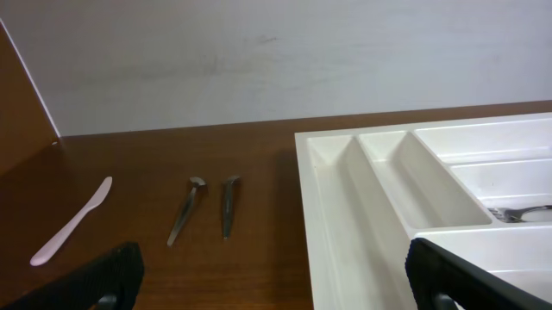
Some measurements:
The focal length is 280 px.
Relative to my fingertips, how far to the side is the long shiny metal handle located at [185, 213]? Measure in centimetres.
It's 12.2 centimetres to the left.

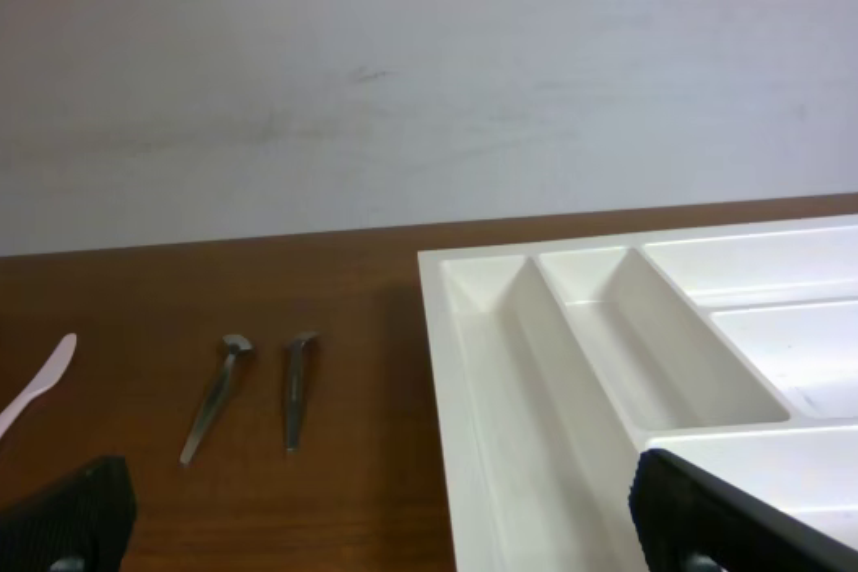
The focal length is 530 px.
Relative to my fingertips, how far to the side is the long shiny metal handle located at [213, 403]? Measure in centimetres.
It's 12.4 centimetres to the left.

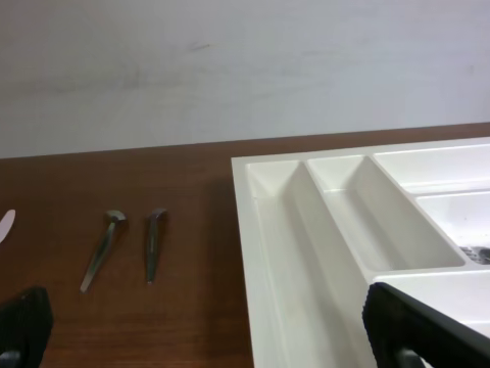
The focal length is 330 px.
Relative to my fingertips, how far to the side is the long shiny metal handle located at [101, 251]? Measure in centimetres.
It's 12.5 centimetres to the left.

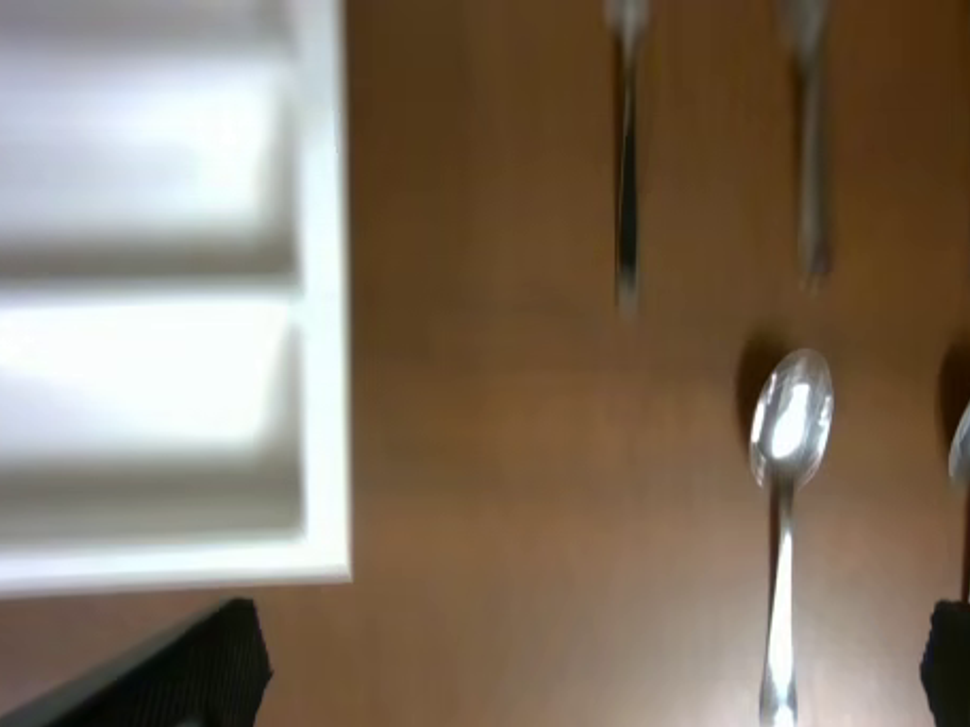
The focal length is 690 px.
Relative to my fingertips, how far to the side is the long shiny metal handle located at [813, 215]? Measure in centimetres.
It's 11.8 centimetres to the right.

